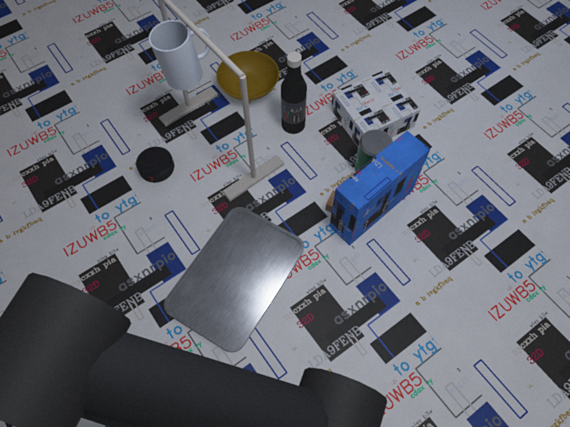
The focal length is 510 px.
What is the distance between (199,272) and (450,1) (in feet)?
3.515

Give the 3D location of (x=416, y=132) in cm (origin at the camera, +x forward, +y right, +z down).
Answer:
(126.8, 32.7, -20.1)

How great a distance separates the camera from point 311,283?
1087mm

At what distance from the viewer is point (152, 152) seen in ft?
3.947

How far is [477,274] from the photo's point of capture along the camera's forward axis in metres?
1.095

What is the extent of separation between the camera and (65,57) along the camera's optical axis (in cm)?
139.2

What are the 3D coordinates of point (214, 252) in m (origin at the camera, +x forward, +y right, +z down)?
(1.119, -0.155, 0.085)

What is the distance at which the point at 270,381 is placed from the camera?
544mm

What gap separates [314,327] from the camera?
1.043m

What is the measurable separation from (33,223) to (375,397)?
2.986 ft

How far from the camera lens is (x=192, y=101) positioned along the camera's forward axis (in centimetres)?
130.3

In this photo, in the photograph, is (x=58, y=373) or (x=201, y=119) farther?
(x=201, y=119)

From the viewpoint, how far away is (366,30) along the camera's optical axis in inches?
56.43

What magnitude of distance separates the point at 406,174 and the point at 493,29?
0.673 m

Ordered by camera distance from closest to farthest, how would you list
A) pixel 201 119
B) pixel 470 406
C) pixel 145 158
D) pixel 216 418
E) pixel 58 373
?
1. pixel 58 373
2. pixel 216 418
3. pixel 470 406
4. pixel 145 158
5. pixel 201 119

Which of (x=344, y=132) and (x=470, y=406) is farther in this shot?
(x=344, y=132)

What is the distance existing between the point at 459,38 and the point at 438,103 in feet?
0.804

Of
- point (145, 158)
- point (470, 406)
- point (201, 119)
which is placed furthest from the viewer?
point (201, 119)

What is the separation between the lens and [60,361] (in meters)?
0.418

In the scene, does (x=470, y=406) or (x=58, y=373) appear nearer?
(x=58, y=373)

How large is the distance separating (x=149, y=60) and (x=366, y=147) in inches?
26.16

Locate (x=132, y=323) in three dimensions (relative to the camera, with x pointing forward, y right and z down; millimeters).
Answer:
(1049, -313, 226)

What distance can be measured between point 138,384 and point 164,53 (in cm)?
68.7
